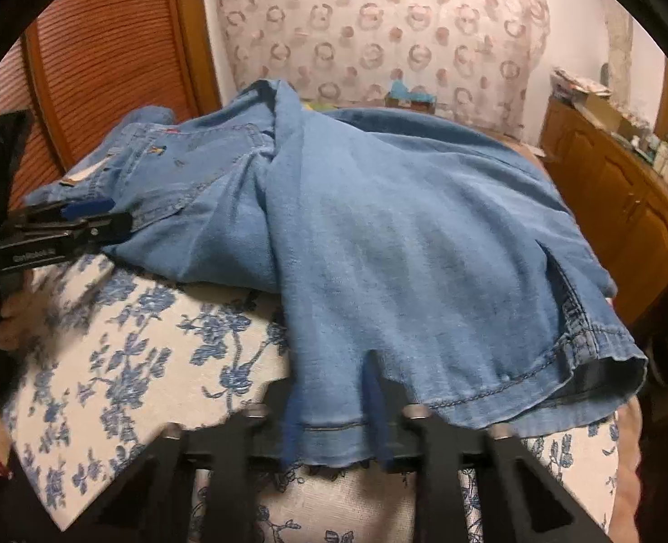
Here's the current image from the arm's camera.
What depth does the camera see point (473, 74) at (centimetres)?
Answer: ~133.4 cm
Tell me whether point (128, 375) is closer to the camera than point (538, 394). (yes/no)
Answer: no
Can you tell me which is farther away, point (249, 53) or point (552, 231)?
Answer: point (249, 53)
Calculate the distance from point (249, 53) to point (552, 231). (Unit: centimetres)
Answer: ~227.0 cm
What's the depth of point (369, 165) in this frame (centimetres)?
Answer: ~17.9 cm
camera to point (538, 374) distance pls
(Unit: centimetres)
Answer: ~10.4 cm
